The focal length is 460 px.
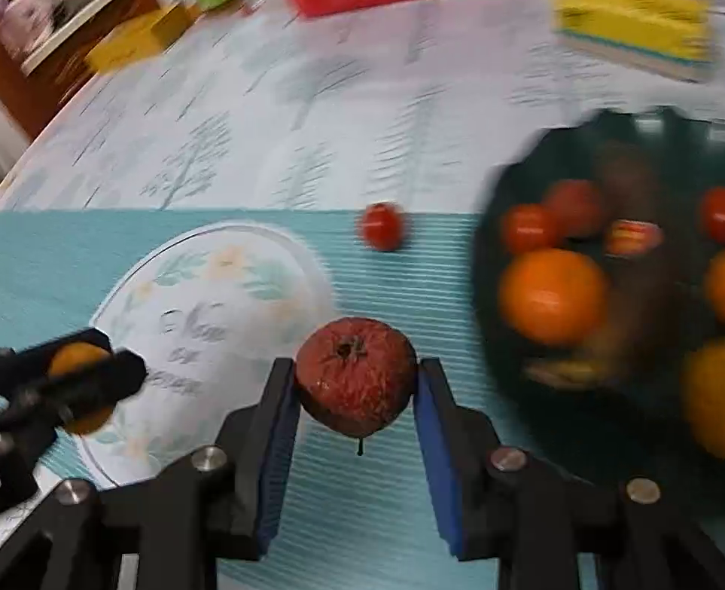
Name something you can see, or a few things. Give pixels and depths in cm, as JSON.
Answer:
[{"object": "green fruit dish", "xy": [641, 132], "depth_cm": 23.5}, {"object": "wrinkly red fruit", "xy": [356, 372], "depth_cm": 11.1}]

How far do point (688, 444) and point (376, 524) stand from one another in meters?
0.142

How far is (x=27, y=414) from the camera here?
105mm

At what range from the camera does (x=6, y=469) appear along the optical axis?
0.082m

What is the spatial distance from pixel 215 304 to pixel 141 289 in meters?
0.075

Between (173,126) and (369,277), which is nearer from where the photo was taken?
(369,277)

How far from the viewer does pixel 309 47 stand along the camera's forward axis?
448 millimetres

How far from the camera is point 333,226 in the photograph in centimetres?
29.1

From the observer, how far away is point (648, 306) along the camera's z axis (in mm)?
162

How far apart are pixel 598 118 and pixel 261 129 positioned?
10.80 inches

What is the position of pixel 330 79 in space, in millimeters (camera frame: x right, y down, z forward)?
(-30, -200, 395)

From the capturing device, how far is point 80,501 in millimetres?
66

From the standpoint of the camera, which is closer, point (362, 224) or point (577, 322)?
point (577, 322)

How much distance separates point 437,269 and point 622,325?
0.370ft

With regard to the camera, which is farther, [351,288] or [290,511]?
[351,288]

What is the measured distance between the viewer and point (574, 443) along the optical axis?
0.165 metres

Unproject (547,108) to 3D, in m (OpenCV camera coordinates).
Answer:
(0.137, -0.134, 0.297)

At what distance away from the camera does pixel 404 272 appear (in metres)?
0.257
